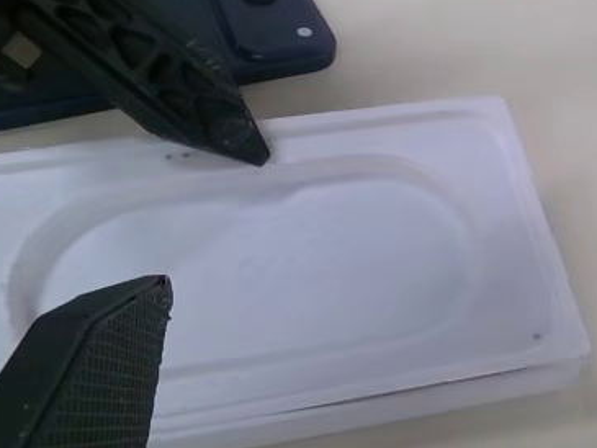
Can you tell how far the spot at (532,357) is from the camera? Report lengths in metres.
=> Its depth is about 0.178 metres.
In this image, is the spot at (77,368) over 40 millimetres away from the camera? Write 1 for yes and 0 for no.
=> 1
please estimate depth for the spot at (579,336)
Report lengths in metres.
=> It's roughly 0.181 metres from the lens.
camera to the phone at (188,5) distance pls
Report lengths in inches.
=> Roughly 11.2 inches.
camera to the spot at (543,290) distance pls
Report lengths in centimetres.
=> Its depth is about 18.8 centimetres.
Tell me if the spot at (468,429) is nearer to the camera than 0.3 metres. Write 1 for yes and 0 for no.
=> 1
